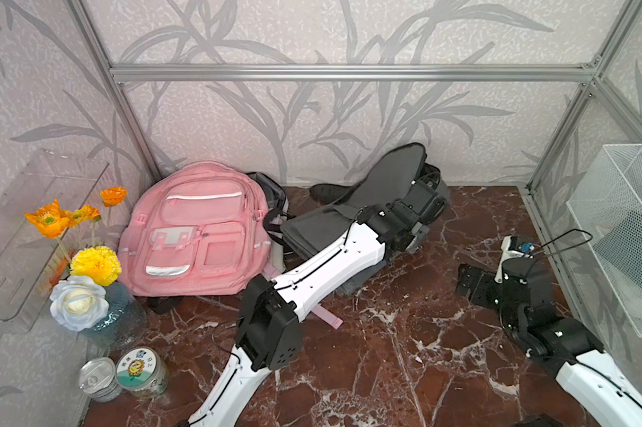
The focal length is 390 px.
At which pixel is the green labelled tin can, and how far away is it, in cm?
(142, 370), 78.6 cm
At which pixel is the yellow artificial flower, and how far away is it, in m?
(100, 263), 0.683 m
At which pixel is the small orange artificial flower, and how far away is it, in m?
(114, 194), 0.751 m
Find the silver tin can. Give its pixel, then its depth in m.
(97, 376), 0.809 m
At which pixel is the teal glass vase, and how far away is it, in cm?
(122, 321), 84.6 cm
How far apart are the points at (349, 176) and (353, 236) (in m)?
0.668
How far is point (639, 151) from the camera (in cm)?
80.9
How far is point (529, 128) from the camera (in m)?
1.125
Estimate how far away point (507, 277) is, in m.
0.607
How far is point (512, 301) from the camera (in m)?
0.610
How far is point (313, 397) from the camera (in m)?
0.834
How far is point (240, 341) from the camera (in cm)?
59.3
